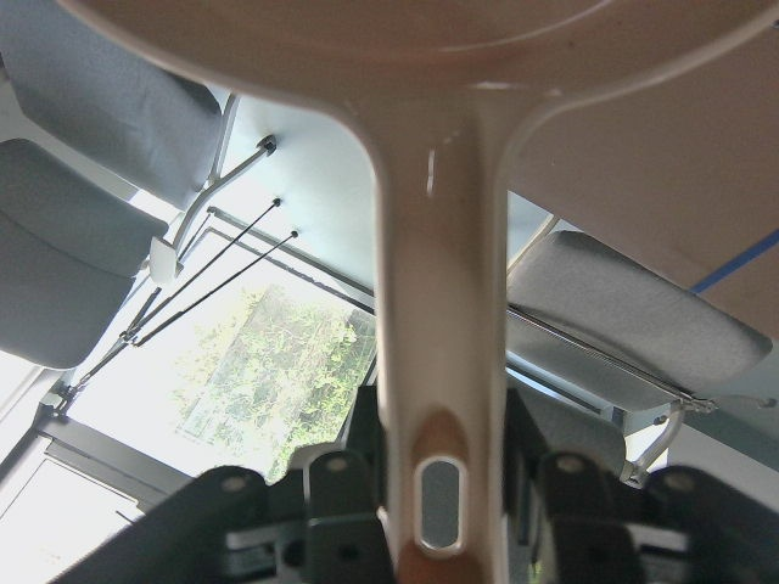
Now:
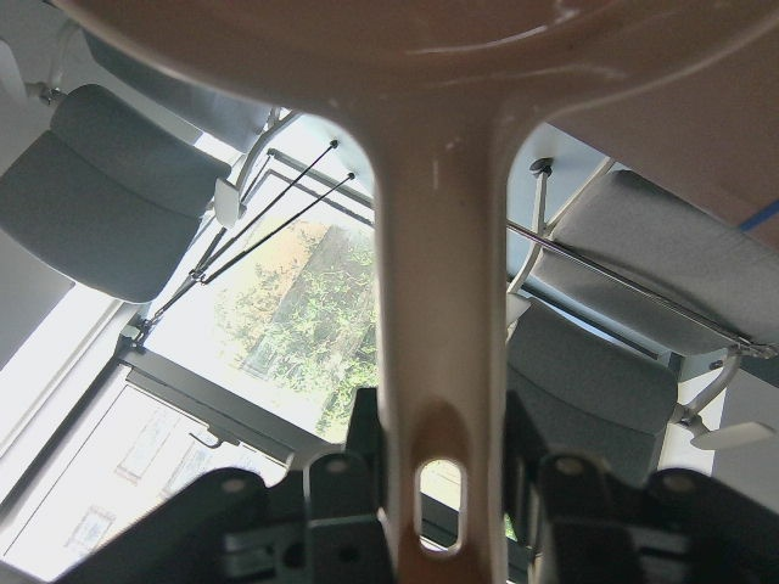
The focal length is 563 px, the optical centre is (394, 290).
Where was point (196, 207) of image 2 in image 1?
[129, 266]
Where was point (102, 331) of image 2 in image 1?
[20, 399]
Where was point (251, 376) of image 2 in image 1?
[186, 442]
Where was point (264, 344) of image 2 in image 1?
[201, 408]
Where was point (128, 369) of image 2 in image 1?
[48, 441]
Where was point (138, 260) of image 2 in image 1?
[62, 323]
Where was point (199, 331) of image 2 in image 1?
[129, 397]
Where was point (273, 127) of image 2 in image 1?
[213, 184]
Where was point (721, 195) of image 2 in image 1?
[672, 258]
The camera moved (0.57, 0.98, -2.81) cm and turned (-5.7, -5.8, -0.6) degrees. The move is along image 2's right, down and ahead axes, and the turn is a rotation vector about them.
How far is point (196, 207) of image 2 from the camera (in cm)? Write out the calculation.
Match in image 1: (129, 266)
Lens distortion: small
Corrected for the turn = (129, 266) rotated by (5.7, 5.8, 0.6) degrees = (194, 209)
Shift in x = 194 − 196 = -2 px, too small to triangulate
Depth by eye ≈ 144.6 cm
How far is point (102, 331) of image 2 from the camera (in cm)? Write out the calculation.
Match in image 1: (20, 399)
Lens distortion: small
Corrected for the turn = (20, 399) rotated by (5.7, 5.8, 0.6) degrees = (101, 334)
Shift in y = 334 − 331 = 3 px, too small to triangulate
Depth by eye ≈ 181.3 cm
